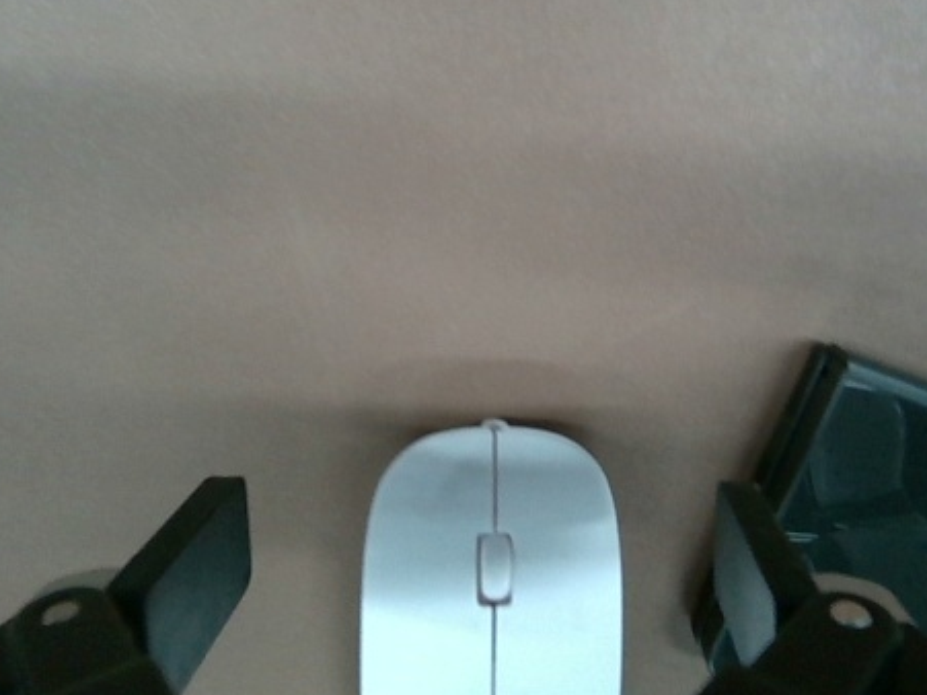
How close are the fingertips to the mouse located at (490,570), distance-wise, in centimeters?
It's 1.1 centimeters.
